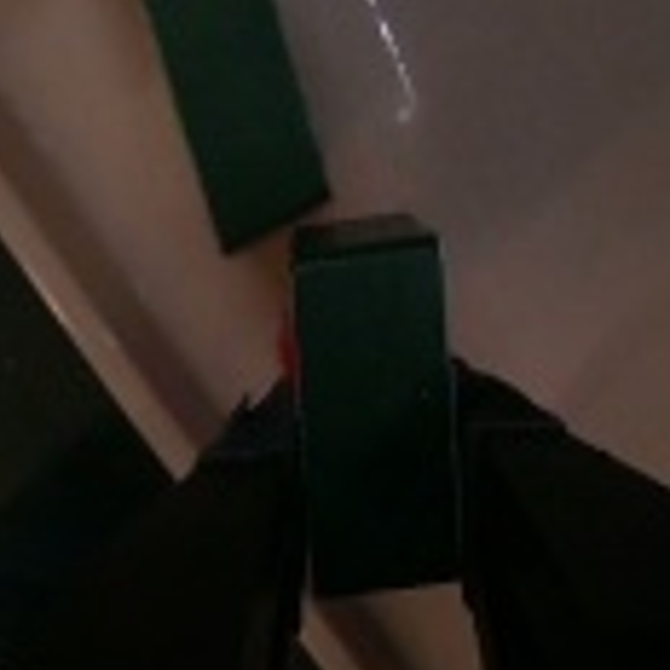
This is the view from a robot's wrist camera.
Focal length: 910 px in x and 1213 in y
Estimate depth: the surface at (534, 153). [centimeters] No need to be exact. Spell it out.
=> nineteen centimetres
How far does the camera sit from the surface at (158, 366), in centimeters? No need to be exact. Spell it out.
=> eighteen centimetres
which one is more distant the surface at (285, 135) or the surface at (54, 262)
=> the surface at (54, 262)
